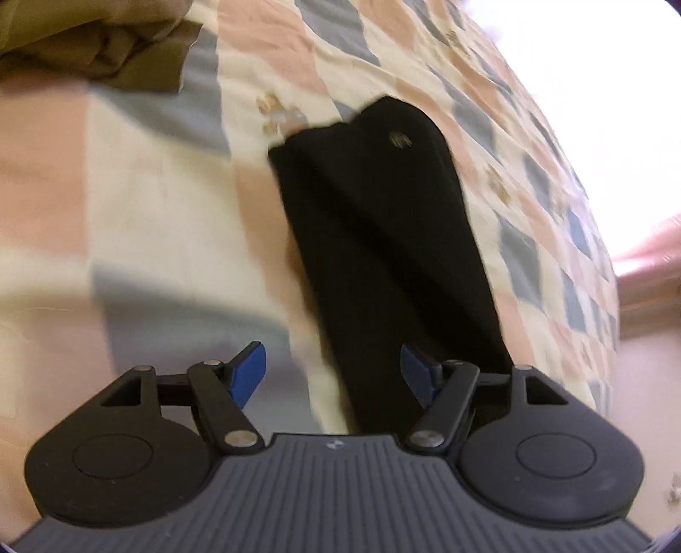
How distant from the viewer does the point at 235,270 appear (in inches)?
7.95

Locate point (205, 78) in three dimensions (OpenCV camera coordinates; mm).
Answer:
(-110, -162, 212)

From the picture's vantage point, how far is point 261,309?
0.21 meters

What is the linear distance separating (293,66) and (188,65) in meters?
0.11

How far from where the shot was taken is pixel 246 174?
0.736ft

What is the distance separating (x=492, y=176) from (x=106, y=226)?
19.60 inches

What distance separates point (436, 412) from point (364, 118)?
10.69 inches

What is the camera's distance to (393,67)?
359 mm

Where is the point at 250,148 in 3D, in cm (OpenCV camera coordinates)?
(-6.8, -9.8, 23.0)

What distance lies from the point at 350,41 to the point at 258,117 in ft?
0.66

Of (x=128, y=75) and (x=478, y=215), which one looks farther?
(x=478, y=215)

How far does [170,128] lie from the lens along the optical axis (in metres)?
0.20

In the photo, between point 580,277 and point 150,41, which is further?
point 580,277

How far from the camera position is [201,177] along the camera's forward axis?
205 millimetres

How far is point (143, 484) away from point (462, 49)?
735 millimetres

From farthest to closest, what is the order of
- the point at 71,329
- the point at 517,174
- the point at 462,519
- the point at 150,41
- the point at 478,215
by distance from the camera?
the point at 517,174, the point at 478,215, the point at 150,41, the point at 71,329, the point at 462,519

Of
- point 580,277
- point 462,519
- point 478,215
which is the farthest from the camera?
point 580,277

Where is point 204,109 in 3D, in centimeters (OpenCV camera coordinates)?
(-10.6, -13.0, 21.3)

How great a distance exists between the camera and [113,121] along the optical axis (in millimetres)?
163

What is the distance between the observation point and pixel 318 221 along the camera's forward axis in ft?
0.78

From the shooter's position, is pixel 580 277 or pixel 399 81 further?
pixel 580 277

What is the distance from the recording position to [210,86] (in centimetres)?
21.6

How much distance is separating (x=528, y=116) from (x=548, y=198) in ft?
0.79
